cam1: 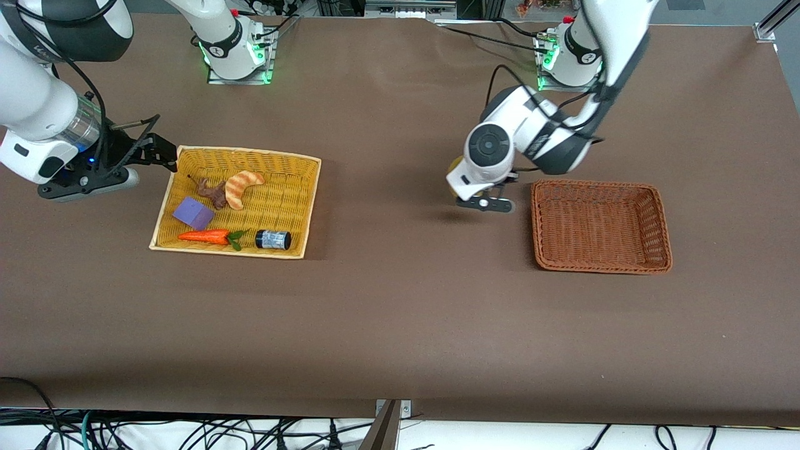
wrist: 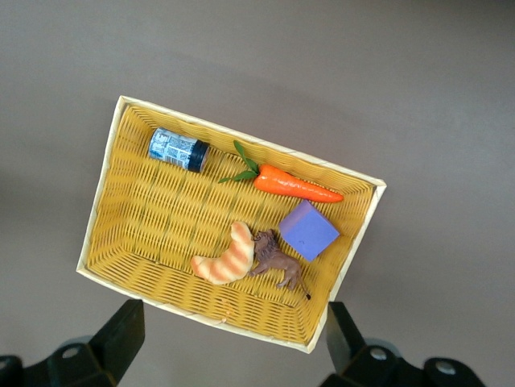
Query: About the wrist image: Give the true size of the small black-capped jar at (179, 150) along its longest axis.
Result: 8.1 centimetres
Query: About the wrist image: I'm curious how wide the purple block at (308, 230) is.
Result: 7.6 centimetres
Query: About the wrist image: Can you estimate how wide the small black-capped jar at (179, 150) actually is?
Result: 4.3 centimetres
